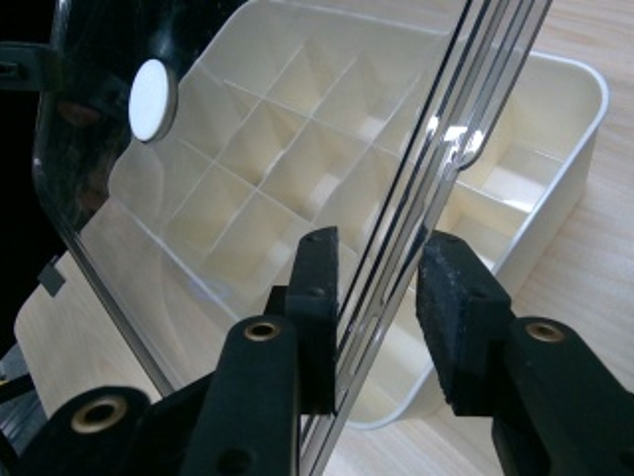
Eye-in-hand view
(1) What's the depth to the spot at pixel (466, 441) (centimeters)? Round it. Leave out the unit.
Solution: 22
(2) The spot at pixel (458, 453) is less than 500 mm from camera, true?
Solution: yes
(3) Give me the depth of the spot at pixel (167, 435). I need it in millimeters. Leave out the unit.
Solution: 63
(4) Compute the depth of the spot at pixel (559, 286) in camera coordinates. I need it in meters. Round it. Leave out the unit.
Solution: 0.23
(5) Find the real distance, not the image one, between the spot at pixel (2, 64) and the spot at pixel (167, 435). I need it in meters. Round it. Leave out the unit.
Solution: 0.30
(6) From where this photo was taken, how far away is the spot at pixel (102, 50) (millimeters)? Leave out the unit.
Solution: 276
